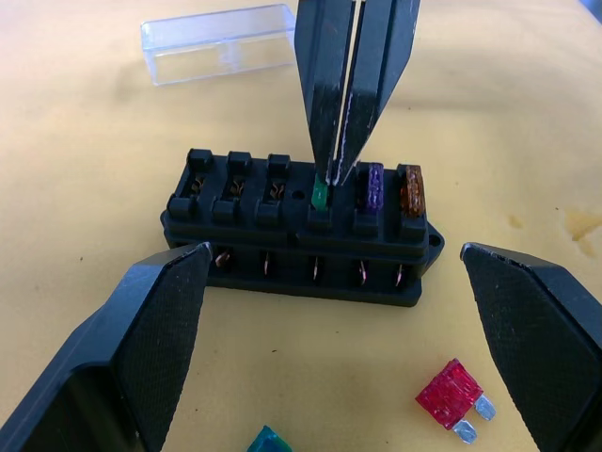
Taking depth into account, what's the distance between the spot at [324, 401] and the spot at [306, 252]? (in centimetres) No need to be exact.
5

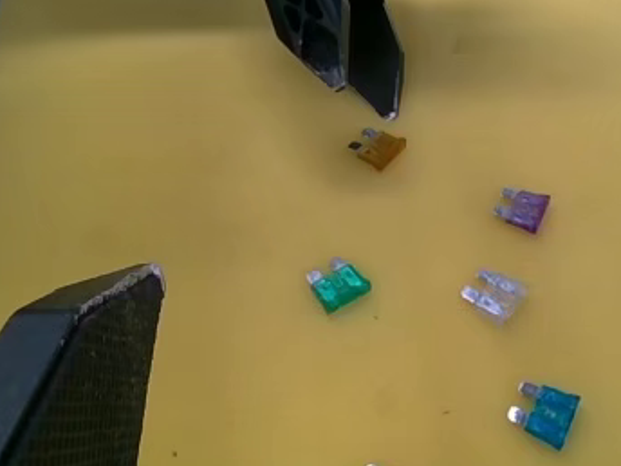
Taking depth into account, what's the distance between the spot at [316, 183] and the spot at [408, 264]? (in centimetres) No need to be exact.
5

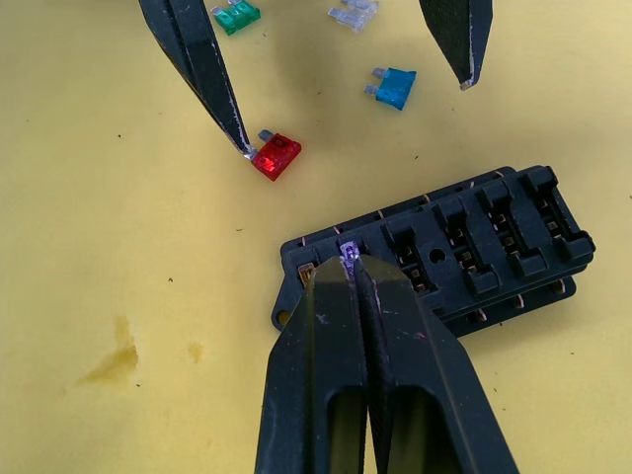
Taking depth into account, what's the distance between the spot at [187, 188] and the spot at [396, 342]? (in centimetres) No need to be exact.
12

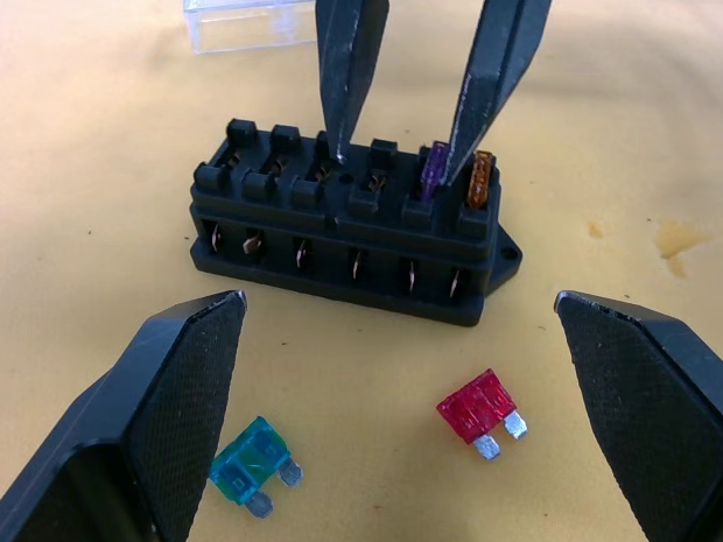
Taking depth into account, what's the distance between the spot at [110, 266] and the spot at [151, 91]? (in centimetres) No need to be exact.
11

